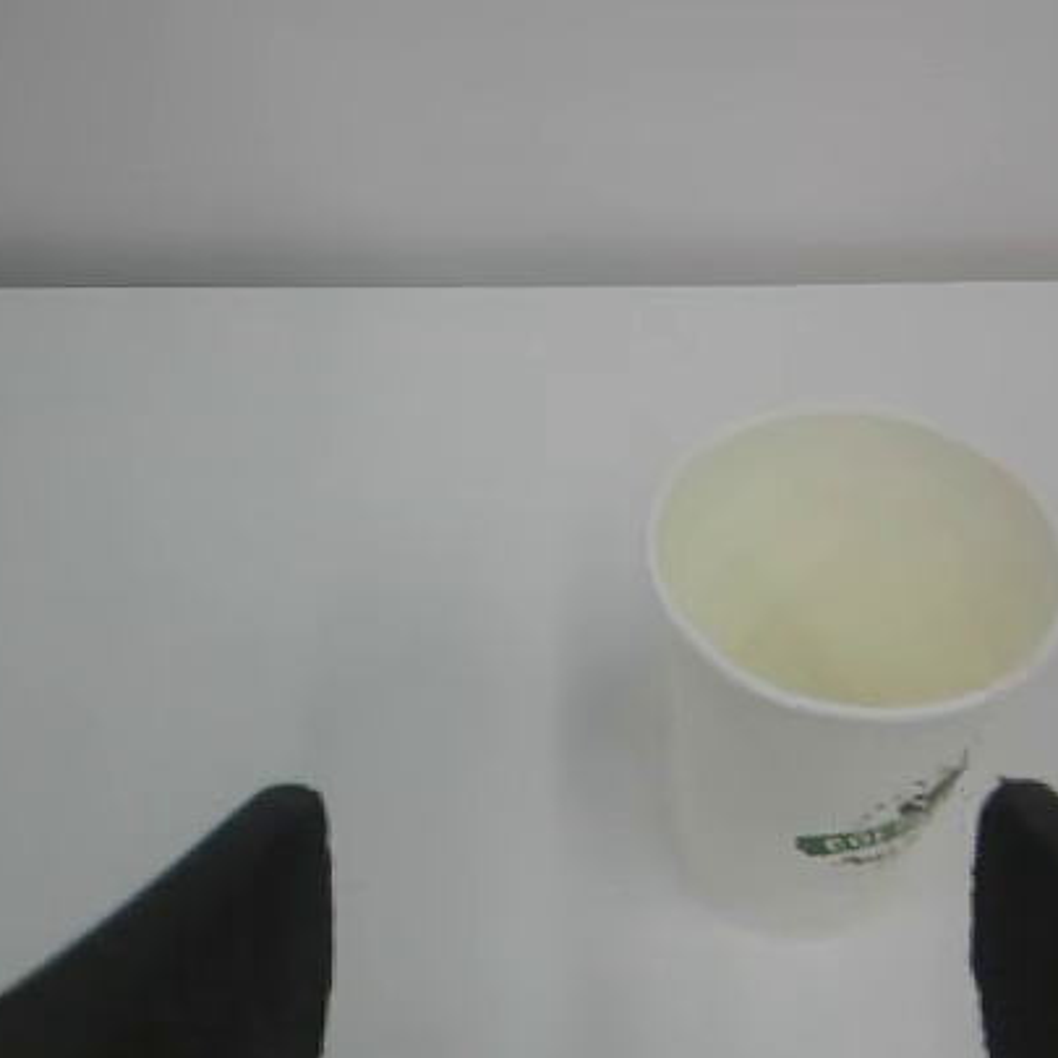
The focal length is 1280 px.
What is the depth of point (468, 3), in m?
0.45
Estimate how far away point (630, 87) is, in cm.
48.1
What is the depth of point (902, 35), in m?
0.47
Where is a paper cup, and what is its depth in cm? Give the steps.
Location: (865, 583)
Opposite edges: (679, 841), (944, 437)
Size in pixels = √((944 − 679)² + (841 − 437)²) = 483 px
True size ≈ 11.8 cm
Distance from the camera = focal length × true size / size in pixels = 1280 × 11.8 / 483 = 31.3 cm
